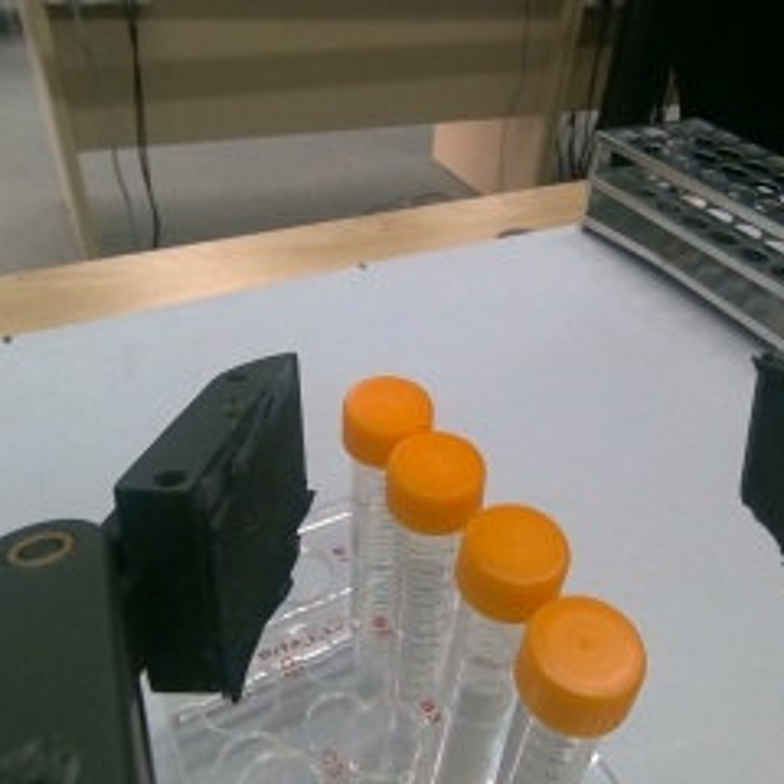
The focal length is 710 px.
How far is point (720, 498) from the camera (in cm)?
32.2
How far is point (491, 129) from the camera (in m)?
2.074
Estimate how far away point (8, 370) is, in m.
0.337
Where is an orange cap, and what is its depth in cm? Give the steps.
Position in the image: (583, 658)
Opposite edges: (549, 726), (609, 606)
Apparent size = sqrt((609 - 549)^2 + (726 - 606)^2) = 134 px
Real size ≈ 2.2 cm
Depth = focal length * real size / apparent size = 710 * 2.2 / 134 = 11.7 cm
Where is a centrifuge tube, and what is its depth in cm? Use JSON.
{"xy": [514, 550], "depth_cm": 13.3}
